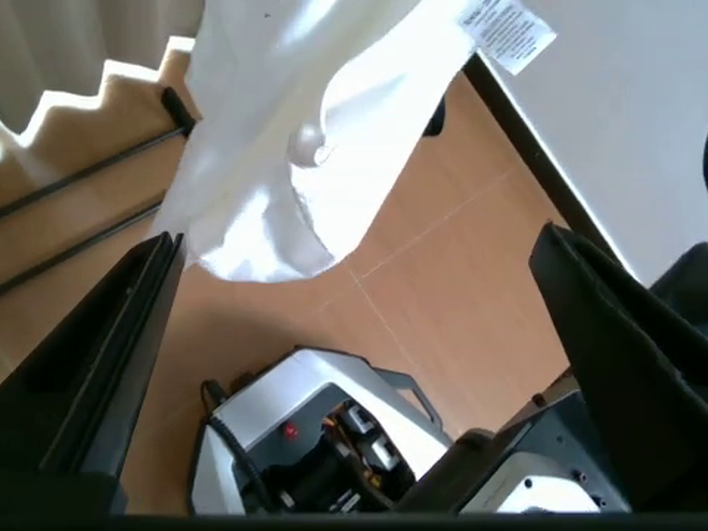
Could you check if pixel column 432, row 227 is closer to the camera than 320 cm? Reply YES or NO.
YES
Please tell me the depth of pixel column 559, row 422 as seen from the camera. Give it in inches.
~17.4 in
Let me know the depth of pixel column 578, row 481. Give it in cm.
~43.2 cm
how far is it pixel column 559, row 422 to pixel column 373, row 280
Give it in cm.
~99.6 cm
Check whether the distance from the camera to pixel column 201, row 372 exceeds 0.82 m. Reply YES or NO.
YES
